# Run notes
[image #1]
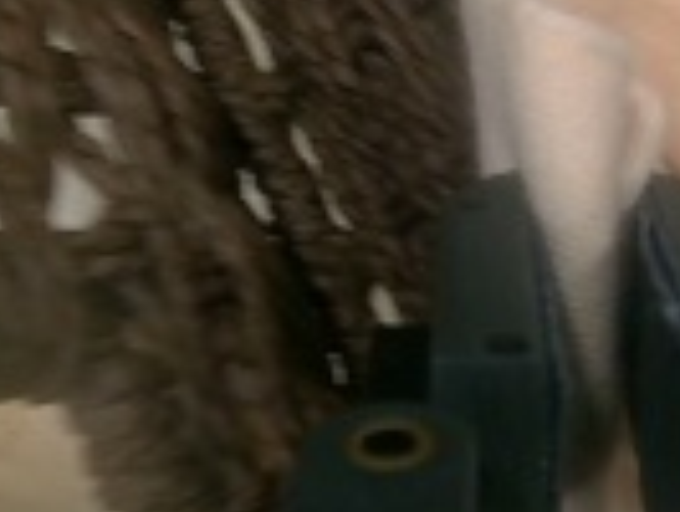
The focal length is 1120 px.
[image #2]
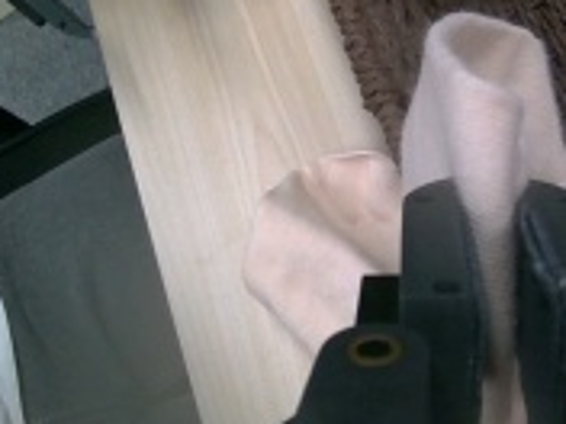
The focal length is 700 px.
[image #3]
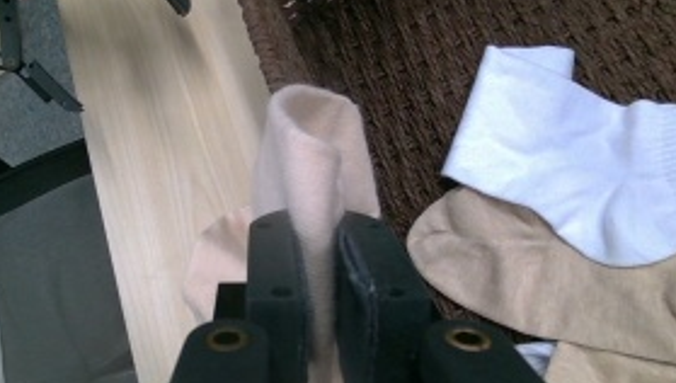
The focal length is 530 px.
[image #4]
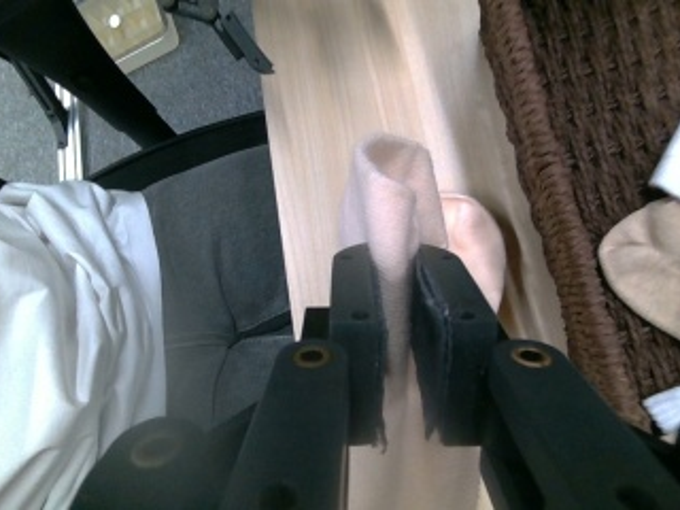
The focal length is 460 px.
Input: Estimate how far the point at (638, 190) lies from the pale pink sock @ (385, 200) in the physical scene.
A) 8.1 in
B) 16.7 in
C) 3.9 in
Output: A
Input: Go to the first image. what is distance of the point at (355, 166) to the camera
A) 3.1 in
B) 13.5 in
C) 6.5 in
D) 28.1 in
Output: C
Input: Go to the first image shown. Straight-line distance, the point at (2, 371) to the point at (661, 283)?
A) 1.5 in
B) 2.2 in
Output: B
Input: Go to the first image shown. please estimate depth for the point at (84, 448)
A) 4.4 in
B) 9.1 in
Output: A
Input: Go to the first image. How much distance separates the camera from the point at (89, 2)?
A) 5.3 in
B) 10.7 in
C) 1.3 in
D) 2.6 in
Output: A
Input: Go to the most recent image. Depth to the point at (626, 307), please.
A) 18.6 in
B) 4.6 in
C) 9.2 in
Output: C
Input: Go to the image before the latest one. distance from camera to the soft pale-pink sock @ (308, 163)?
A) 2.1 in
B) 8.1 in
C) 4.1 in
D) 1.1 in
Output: C
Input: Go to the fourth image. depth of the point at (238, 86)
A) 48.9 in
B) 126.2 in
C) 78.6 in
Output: A
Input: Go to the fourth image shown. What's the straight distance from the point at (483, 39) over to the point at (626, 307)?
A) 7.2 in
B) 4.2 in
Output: A
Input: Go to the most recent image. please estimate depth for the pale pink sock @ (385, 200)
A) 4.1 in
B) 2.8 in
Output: A
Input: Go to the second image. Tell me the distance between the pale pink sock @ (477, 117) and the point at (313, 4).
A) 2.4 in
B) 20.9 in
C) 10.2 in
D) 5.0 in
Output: C
